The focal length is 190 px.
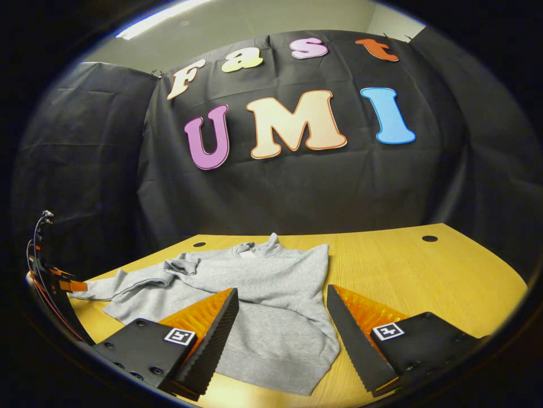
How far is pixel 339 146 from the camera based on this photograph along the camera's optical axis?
23.93 inches

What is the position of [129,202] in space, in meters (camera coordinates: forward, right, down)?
(0.805, -0.825, -0.020)

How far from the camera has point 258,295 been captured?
295 mm

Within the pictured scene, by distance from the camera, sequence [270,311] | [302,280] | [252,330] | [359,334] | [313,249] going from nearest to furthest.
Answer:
[359,334] → [252,330] → [270,311] → [302,280] → [313,249]

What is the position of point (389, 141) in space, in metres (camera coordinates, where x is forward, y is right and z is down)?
(0.542, 0.445, -0.273)

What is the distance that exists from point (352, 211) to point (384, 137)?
35.1 centimetres

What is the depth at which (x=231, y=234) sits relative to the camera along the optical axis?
80.6 centimetres

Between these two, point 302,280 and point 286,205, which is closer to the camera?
point 302,280

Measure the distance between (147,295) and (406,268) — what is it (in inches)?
23.45

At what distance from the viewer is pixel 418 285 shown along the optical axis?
22.5 cm

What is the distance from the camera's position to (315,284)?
310 mm

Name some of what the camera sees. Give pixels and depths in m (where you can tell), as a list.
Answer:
- sweatshirt (263, 294): 0.295 m
- outstretched sleeve (111, 289)

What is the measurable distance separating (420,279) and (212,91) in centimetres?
111.6

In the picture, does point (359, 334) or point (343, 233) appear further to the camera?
point (343, 233)

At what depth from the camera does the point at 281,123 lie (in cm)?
64.9

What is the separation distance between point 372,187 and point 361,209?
105 millimetres

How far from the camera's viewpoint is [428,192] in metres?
0.514

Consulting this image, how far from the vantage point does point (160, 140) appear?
0.813 meters
